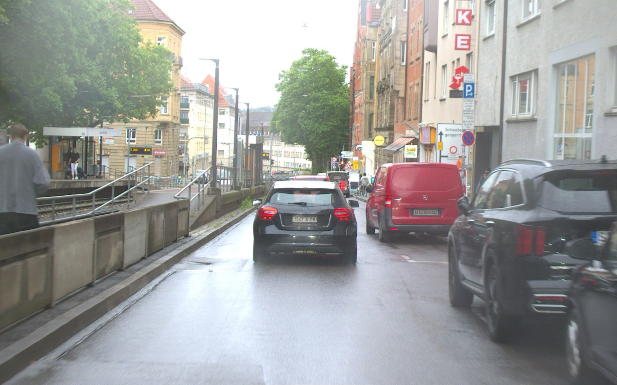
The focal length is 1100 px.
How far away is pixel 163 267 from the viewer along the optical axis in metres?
16.2

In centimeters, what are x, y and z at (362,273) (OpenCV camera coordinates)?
(89, 135, 1762)

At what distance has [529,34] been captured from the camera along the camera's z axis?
32.7 metres

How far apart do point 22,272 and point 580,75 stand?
2028 centimetres

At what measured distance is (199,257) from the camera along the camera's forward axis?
1946 cm

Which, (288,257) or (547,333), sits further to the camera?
(288,257)

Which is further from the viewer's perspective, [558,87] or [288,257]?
[558,87]

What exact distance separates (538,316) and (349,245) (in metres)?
8.85

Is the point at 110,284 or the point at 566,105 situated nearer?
the point at 110,284

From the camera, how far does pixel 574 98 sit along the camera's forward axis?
27107 mm

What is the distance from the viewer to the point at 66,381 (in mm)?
8434

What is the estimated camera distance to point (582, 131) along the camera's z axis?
86.0 feet

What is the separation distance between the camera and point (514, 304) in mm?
9249

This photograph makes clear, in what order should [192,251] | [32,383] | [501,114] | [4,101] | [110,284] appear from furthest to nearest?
1. [4,101]
2. [501,114]
3. [192,251]
4. [110,284]
5. [32,383]

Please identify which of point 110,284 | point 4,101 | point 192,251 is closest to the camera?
point 110,284

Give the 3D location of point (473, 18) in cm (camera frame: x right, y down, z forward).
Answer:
(584, -592, 3855)

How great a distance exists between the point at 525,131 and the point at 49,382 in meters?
26.2

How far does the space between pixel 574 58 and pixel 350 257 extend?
38.2 feet

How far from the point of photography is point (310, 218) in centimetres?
1787

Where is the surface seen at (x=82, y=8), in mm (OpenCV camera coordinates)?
(-10897, -8742, 53649)

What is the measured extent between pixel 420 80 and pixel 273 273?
50338 millimetres

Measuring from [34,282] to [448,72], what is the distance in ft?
137

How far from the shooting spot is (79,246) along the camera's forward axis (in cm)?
1155
